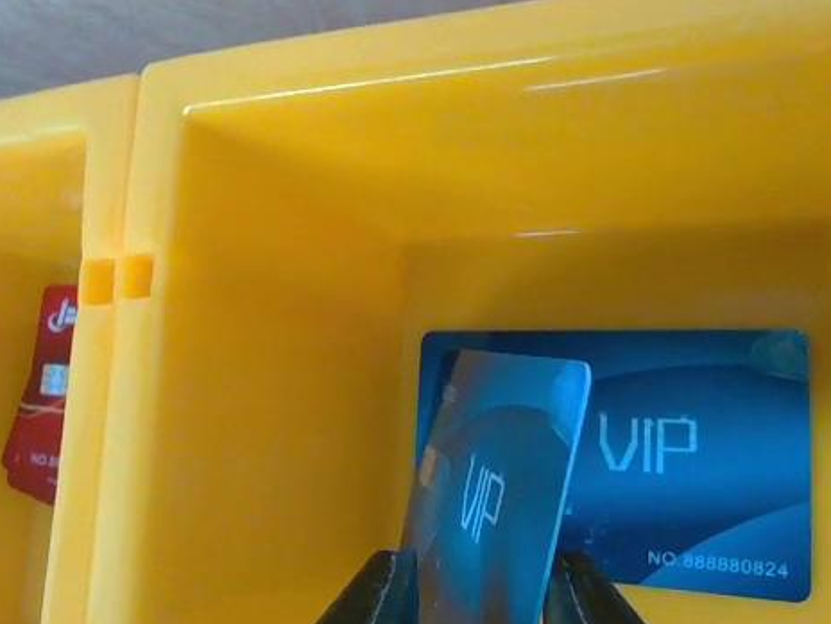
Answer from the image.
Imagine walking toward the camera from a point far beyond both objects along its line of sight. Which would you reach first, the red card at <33, 449> or the blue card at <489, 490>? the red card
By the rule that equal-sized things look smaller with distance, which of two equal-sized objects at these positions would seem smallest, the red card at <33, 449> or the blue card at <489, 490>? the red card
Does the left half of the photo contain less or more of the red card at <33, 449> than the right half? more
As the camera sees it, on which side, right or left, is the blue card at <489, 490> free to be touched without a sideways swipe also catching the red card at <33, 449>? right
